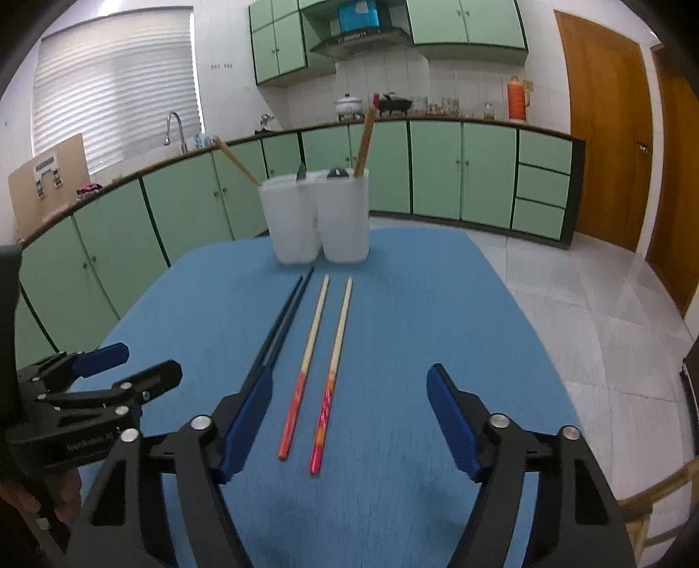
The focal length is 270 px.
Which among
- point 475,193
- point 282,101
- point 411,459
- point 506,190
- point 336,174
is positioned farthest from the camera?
point 282,101

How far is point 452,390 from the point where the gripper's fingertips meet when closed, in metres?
0.055

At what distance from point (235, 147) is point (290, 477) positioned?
1876 millimetres

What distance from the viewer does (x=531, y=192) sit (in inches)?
52.26

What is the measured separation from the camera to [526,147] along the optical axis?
1181mm

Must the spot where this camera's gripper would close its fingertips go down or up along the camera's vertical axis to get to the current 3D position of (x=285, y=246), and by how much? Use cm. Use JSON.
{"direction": "up", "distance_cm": 11.1}

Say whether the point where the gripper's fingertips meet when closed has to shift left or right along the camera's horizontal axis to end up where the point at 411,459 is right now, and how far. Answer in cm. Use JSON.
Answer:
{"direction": "right", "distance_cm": 4.1}

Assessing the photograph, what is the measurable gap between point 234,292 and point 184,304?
85 mm

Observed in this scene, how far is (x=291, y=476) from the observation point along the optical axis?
14.9 centimetres

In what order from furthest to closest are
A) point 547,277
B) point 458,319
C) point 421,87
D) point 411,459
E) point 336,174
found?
1. point 421,87
2. point 547,277
3. point 336,174
4. point 458,319
5. point 411,459

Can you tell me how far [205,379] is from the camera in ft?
0.744

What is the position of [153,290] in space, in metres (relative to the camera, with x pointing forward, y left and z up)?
(0.392, 0.354, 0.013)

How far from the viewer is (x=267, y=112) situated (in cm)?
213.5

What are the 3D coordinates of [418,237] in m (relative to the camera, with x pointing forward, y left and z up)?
(0.438, -0.117, 0.102)

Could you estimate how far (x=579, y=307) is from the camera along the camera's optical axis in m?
0.938

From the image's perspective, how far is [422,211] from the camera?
1837 millimetres

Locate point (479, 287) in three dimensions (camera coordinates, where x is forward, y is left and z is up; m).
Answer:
(0.305, -0.161, 0.013)

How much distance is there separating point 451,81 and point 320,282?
2264 mm

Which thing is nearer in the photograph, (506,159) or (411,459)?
(411,459)

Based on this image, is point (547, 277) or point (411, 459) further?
point (547, 277)

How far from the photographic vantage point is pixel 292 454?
6.44 inches

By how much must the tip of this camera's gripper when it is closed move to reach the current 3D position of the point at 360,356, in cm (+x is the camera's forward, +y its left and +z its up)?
(10.8, -0.9, -1.6)

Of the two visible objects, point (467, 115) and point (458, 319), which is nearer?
point (458, 319)

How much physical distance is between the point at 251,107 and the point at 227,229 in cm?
142.4

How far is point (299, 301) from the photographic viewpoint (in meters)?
0.316

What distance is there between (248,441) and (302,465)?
10.5 centimetres

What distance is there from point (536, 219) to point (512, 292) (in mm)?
744
